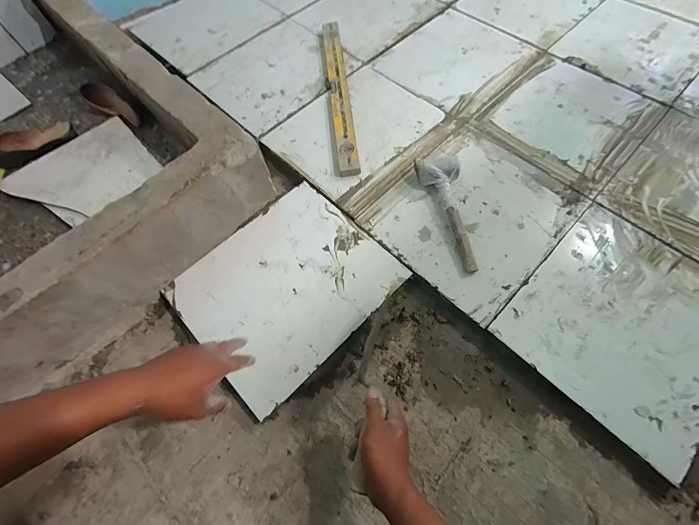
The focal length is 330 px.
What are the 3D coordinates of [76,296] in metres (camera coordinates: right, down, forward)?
(-0.459, 0.057, 0.554)

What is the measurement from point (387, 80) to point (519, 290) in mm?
674

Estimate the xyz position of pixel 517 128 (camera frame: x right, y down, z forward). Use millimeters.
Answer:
(424, -339, 833)

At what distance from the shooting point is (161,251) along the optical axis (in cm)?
62.3

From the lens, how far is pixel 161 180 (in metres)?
0.59

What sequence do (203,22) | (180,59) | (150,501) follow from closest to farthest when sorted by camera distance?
(150,501) → (180,59) → (203,22)

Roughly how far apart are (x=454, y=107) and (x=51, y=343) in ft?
3.35

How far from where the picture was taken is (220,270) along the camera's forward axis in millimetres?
693

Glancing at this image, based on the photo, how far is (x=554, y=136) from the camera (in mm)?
816

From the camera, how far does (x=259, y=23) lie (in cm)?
108.5

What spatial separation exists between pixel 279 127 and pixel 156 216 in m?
0.43

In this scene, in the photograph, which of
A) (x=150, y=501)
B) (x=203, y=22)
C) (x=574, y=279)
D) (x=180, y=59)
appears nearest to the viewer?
(x=150, y=501)

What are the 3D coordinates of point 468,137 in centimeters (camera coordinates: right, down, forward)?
(29.7, -31.3, 82.2)

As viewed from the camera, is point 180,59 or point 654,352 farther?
point 180,59

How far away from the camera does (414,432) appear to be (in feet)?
1.89

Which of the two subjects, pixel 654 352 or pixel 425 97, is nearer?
pixel 654 352

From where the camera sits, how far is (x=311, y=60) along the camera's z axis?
97.2 cm

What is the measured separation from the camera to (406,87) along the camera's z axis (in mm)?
913

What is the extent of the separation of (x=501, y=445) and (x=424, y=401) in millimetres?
141

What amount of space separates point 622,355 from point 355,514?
0.54 m

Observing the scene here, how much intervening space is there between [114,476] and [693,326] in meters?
1.06

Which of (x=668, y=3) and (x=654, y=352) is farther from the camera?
(x=668, y=3)

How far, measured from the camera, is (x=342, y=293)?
2.188 ft
